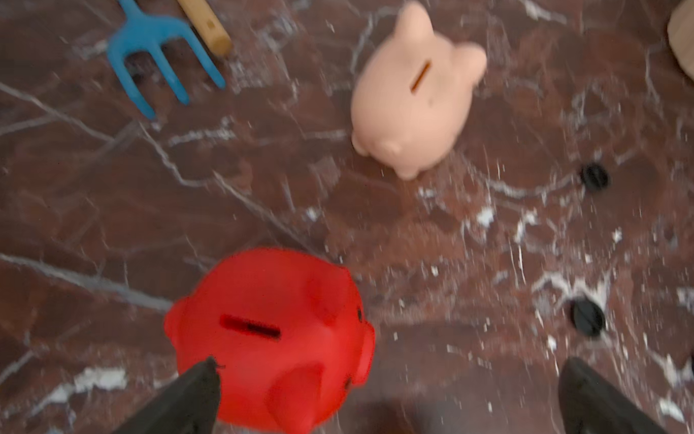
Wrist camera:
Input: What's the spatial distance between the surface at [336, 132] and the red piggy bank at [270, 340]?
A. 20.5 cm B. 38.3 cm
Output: A
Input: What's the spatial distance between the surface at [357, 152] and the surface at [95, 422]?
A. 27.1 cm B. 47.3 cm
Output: A
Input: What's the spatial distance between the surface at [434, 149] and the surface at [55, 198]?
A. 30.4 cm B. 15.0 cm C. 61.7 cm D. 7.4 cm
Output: A
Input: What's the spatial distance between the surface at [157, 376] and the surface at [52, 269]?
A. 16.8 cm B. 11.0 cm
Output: B
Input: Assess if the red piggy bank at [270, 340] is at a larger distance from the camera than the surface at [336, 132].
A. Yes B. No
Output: B
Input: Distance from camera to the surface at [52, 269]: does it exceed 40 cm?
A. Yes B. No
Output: B
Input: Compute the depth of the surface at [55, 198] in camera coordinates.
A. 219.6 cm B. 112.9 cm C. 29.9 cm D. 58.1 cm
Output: C
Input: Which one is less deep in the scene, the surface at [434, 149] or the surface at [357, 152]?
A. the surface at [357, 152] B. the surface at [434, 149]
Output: B
